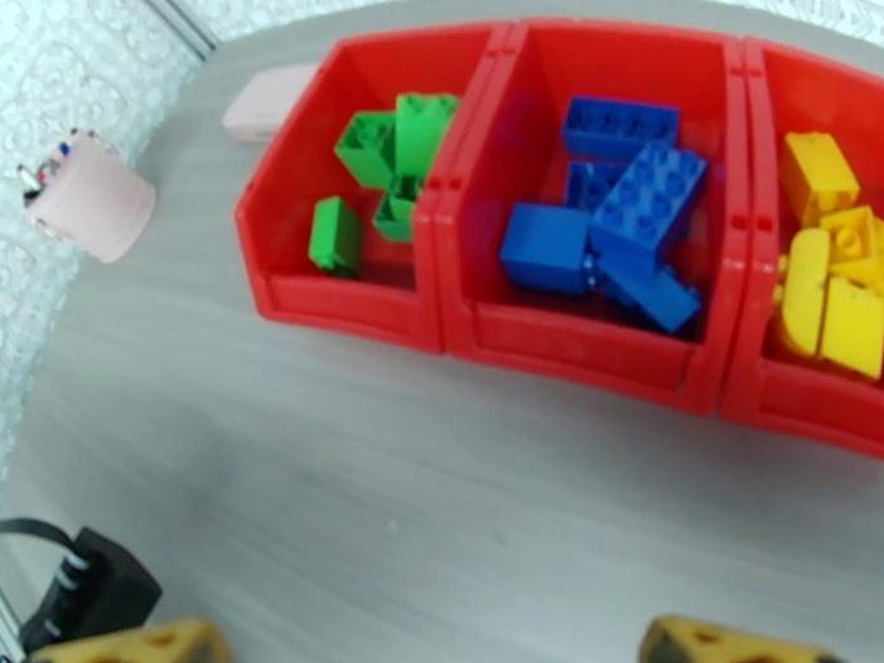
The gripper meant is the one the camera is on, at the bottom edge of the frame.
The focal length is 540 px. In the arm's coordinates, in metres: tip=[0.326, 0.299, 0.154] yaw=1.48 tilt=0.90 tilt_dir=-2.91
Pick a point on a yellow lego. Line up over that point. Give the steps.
Yellow lego: pixel (818, 179)
Where the gripper would land: (568, 607)
Offset right in the picture ≈ 0.153 m
Offset up in the picture ≈ 0.175 m
Picture right, in the arm's axes = (cos(yaw), sin(yaw)) = (cos(1.48), sin(1.48)) = (0.091, 0.996)
Picture up, in the arm's axes = (-sin(yaw), cos(yaw)) = (-0.996, 0.091)
Move = offset right · picture right + offset up · picture up = 0.153 · (0.091, 0.996) + 0.175 · (-0.996, 0.091) = (-0.160, 0.168) m
Target = tip + move = (0.326, 0.299) + (-0.160, 0.168) = (0.166, 0.467) m
Length of the move = √((-0.160)² + 0.168²) = 0.232 m
Lined up before the move (within 0.02 m)? 0.232 ≥ 0.02, so no
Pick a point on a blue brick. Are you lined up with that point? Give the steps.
Blue brick: pixel (544, 257)
Where the gripper would land: (568, 607)
Offset right in the picture ≈ 0.006 m, after correcting for the viewing angle (in raw pixels, the point is left of the landing spot)
Offset up in the picture ≈ 0.149 m
Picture right, in the arm's axes = (cos(yaw), sin(yaw)) = (cos(1.48), sin(1.48)) = (0.091, 0.996)
Picture up, in the arm's axes = (-sin(yaw), cos(yaw)) = (-0.996, 0.091)
Move = offset right · picture right + offset up · picture up = 0.006 · (0.091, 0.996) + 0.149 · (-0.996, 0.091) = (-0.148, 0.020) m
Target = tip + move = (0.326, 0.299) + (-0.148, 0.020) = (0.178, 0.319) m
Length of the move = √((-0.148)² + 0.020²) = 0.149 m
Lined up (within 0.02 m)? 0.149 ≥ 0.02, so no
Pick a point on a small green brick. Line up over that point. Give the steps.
Small green brick: pixel (335, 242)
Where the gripper would land: (568, 607)
Offset right in the picture ≈ -0.105 m
Offset up in the picture ≈ 0.189 m
Picture right, in the arm's axes = (cos(yaw), sin(yaw)) = (cos(1.48), sin(1.48)) = (0.091, 0.996)
Picture up, in the arm's axes = (-sin(yaw), cos(yaw)) = (-0.996, 0.091)
Move = offset right · picture right + offset up · picture up = -0.105 · (0.091, 0.996) + 0.189 · (-0.996, 0.091) = (-0.198, -0.087) m
Target = tip + move = (0.326, 0.299) + (-0.198, -0.087) = (0.128, 0.212) m
Length of the move = √((-0.198)² + (-0.087)²) = 0.216 m
Lined up before the move (within 0.02 m)? 0.216 ≥ 0.02, so no
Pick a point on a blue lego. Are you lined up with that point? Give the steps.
Blue lego: pixel (601, 128)
Where the gripper would land: (568, 607)
Offset right in the picture ≈ 0.047 m
Offset up in the picture ≈ 0.235 m
Picture right, in the arm's axes = (cos(yaw), sin(yaw)) = (cos(1.48), sin(1.48)) = (0.091, 0.996)
Picture up, in the arm's axes = (-sin(yaw), cos(yaw)) = (-0.996, 0.091)
Move = offset right · picture right + offset up · picture up = 0.047 · (0.091, 0.996) + 0.235 · (-0.996, 0.091) = (-0.230, 0.068) m
Target = tip + move = (0.326, 0.299) + (-0.230, 0.068) = (0.096, 0.367) m
Length of the move = √((-0.230)² + 0.068²) = 0.240 m
Lined up (within 0.02 m)? 0.240 ≥ 0.02, so no
